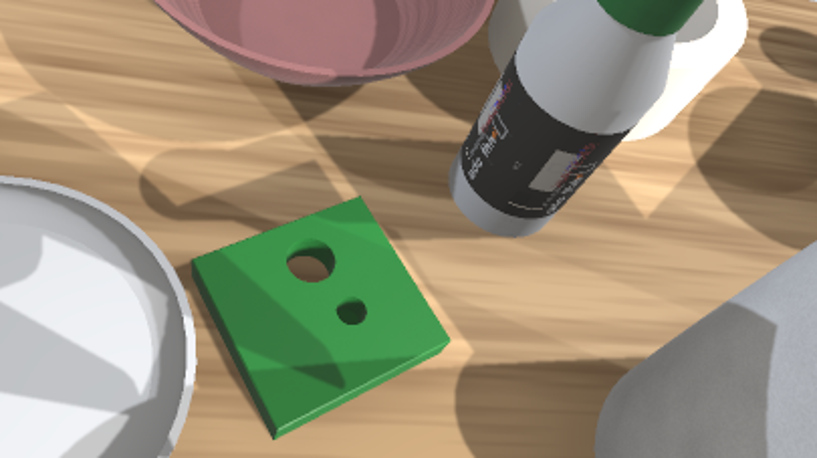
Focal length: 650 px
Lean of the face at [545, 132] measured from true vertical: 0°
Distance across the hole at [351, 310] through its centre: 1 centimeter
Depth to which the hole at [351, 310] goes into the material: 1 centimeter
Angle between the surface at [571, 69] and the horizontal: 65°
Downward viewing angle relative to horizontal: 55°
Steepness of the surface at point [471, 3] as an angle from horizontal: 57°
